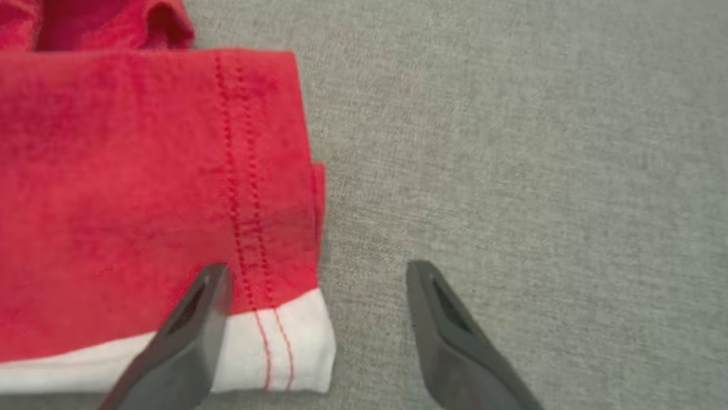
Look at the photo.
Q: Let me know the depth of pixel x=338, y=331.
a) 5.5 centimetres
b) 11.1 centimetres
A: b
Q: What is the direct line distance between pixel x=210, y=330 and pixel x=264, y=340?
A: 1.8 centimetres
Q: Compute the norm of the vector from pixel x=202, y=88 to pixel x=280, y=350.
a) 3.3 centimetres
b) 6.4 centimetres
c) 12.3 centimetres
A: b
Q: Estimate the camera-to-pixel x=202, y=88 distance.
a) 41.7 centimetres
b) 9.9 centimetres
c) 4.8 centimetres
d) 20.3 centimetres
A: b
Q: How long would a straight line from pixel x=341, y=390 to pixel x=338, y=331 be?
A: 1.4 centimetres
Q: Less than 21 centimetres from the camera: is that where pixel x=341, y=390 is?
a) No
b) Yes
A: b
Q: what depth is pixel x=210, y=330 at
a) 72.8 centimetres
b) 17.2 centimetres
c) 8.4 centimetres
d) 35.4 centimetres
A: c
